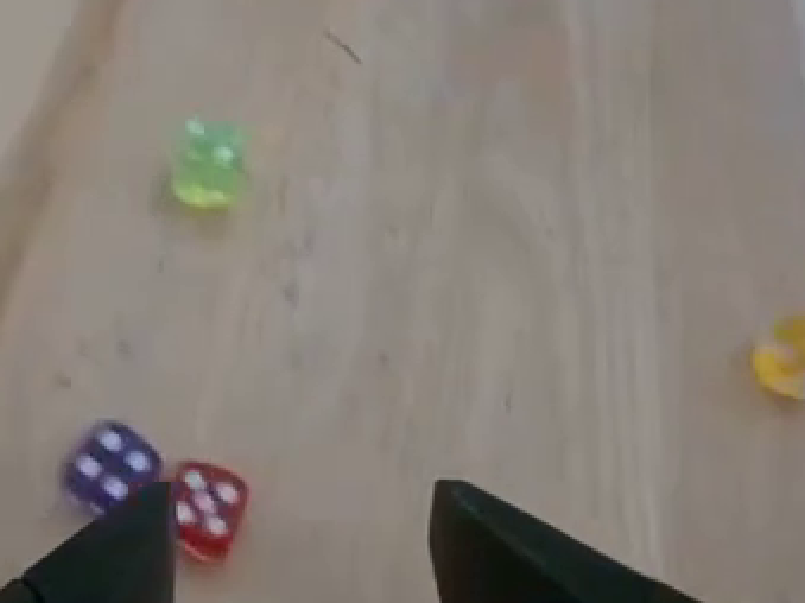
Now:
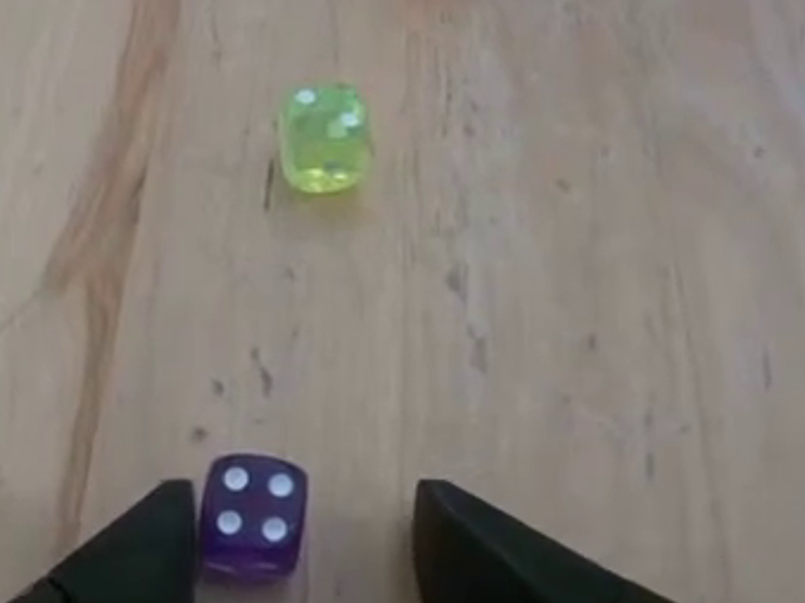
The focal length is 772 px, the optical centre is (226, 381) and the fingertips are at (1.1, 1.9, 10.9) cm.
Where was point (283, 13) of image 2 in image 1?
[201, 54]
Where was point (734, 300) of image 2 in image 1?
[499, 342]
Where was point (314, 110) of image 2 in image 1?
[202, 140]
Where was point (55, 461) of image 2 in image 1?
out of view
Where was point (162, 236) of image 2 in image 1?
[66, 220]
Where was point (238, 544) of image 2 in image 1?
[91, 489]
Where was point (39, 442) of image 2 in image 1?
out of view
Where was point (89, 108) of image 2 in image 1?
[22, 100]
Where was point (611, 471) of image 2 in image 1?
[375, 457]
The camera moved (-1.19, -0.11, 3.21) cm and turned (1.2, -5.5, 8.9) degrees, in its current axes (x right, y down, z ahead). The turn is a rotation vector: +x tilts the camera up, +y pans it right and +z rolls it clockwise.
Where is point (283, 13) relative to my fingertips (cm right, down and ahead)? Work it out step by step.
Same point in image 1: (201, 54)
Lens distortion: small
With the camera's turn undone = (201, 54) rotated by (-1.2, 5.5, -8.9) degrees = (226, 75)
Parallax in y = 75 - 13 = 62 px
Pixels from centre = 75 - 381 = -306 px
Depth = (focal length * move down - pixels from centre * move ahead) / parallax = (772 * (-0.11) - (-306) * 3.21) / 62 = (-84.92 - (-982.26)) / 62 = 897.34 / 62 = 14.5 cm
Right of the camera = (x - centre x) * depth / focal length = (283 - 226) * 14.5 / 772 = 1.1 cm
Down from the camera = (y - centre y) * depth / focal length = (13 - 381) * 14.5 / 772 = -6.9 cm
From the fingertips = (right, down, depth) - fingertips = (1.1, -6.9, 14.5) - (1.1, 1.9, 10.9) = (0.0, -8.8, 3.6) cm
Between the fingers? no
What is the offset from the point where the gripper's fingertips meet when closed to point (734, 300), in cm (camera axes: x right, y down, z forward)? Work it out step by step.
Same point in image 1: (499, 342)
Lens distortion: small
With the camera's turn undone = (499, 342) rotated by (-1.2, 5.5, -8.9) degrees = (576, 308)
Parallax in x = 576 - 734 = -158 px
Pixels from centre = 576 - 226 = 350 px
Depth = (focal length * move right - pixels from centre * move ahead) / parallax = (772 * (-1.19) - 350 * 3.21) / (-158) = (-918.68 - 1123.5) / (-158) = -2042.18 / (-158) = 12.9 cm
Right of the camera = (x - centre x) * depth / focal length = (734 - 226) * 12.9 / 772 = 8.5 cm
Down from the camera = (y - centre y) * depth / focal length = (300 - 381) * 12.9 / 772 = -1.4 cm
From the fingertips = (right, down, depth) - fingertips = (8.5, -1.4, 12.9) - (1.1, 1.9, 10.9) = (7.4, -3.3, 2.0) cm
Between the fingers? no
